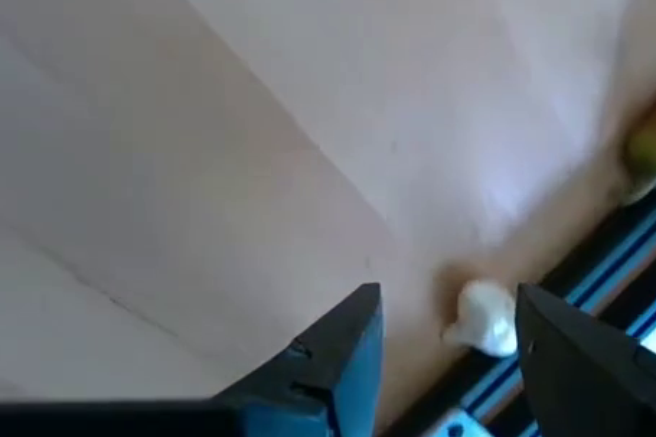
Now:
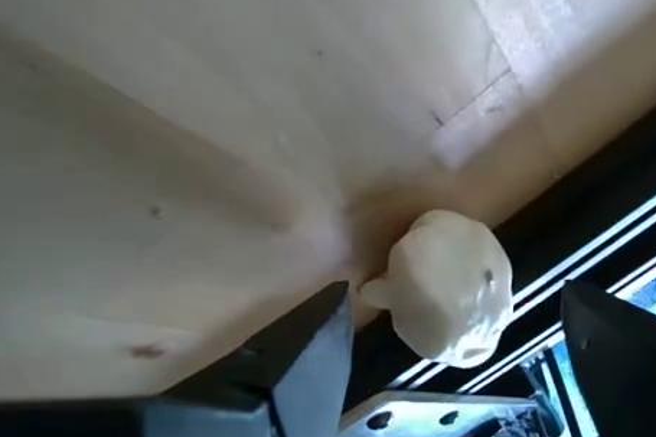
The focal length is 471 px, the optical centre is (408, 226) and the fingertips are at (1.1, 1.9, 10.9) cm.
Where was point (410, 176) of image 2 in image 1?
[466, 256]
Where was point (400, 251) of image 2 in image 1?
[462, 303]
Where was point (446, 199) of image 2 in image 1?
[485, 273]
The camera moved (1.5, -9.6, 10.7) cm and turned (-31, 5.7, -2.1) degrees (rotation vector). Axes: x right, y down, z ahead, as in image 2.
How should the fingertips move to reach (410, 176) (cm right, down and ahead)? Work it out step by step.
Same point in image 1: (466, 256)
Lens distortion: small
Without the rotation = (466, 256) rotated by (31, -5.7, 2.1) degrees = (426, -15)
Disparity in y = -15 - 176 = -191 px
Pixels from centre = -15 - 226 = -241 px
Depth = (focal length * move down - pixels from centre * move ahead) / disparity = (471 * (-9.6) - (-241) * 10.7) / (-191) = (-4521.6 - (-2578.7)) / (-191) = -1942.9 / (-191) = 10.2 cm
Right of the camera = (x - centre x) * depth / focal length = (410 - 408) * 10.2 / 471 = 0.0 cm
Down from the camera = (y - centre y) * depth / focal length = (176 - 226) * 10.2 / 471 = -1.1 cm
From the fingertips = (right, down, depth) - fingertips = (0.0, -1.1, 10.2) - (1.1, 1.9, 10.9) = (-1.1, -3.0, -0.7) cm
Between the fingers? no
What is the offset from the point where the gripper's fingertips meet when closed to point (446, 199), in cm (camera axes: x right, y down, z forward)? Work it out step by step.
Same point in image 1: (485, 273)
Lens distortion: small
Without the rotation = (485, 273) rotated by (31, -5.7, 2.1) degrees = (445, 7)
Disparity in y = 7 - 199 = -192 px
Pixels from centre = 7 - 226 = -219 px
Depth = (focal length * move down - pixels from centre * move ahead) / disparity = (471 * (-9.6) - (-219) * 10.7) / (-192) = (-4521.6 - (-2343.3)) / (-192) = -2178.3 / (-192) = 11.3 cm
Right of the camera = (x - centre x) * depth / focal length = (446 - 408) * 11.3 / 471 = 0.9 cm
Down from the camera = (y - centre y) * depth / focal length = (199 - 226) * 11.3 / 471 = -0.6 cm
From the fingertips = (right, down, depth) - fingertips = (0.9, -0.6, 11.3) - (1.1, 1.9, 10.9) = (-0.2, -2.5, 0.4) cm
Between the fingers? no
